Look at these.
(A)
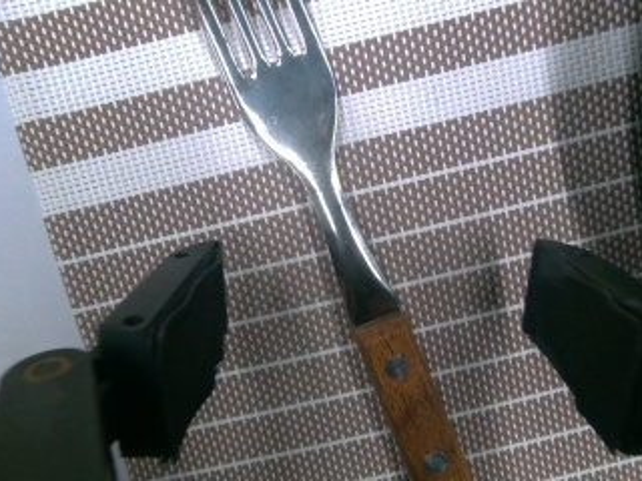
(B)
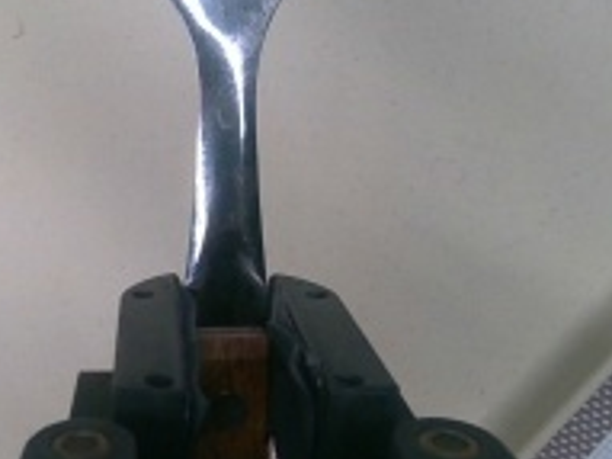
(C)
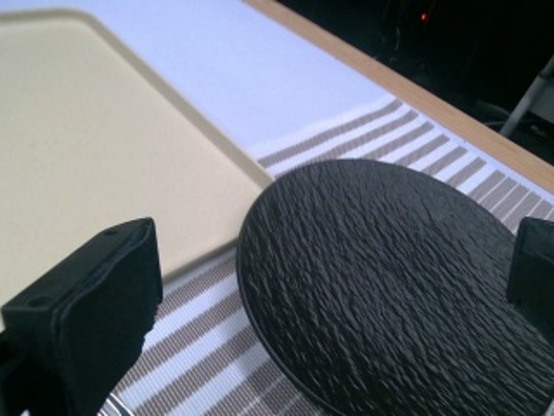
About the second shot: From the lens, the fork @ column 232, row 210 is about 10 cm away.
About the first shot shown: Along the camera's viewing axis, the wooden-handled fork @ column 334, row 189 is 11 cm out.
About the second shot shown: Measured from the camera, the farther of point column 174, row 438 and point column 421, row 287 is point column 421, row 287.
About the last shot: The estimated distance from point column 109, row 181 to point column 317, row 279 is 17 cm.
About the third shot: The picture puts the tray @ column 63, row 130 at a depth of 31 cm.
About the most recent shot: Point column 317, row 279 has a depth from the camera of 24 cm.
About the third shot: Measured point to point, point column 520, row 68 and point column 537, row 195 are 143 cm apart.
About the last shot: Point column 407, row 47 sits 181 cm from the camera.
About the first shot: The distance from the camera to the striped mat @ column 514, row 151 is 11 cm.
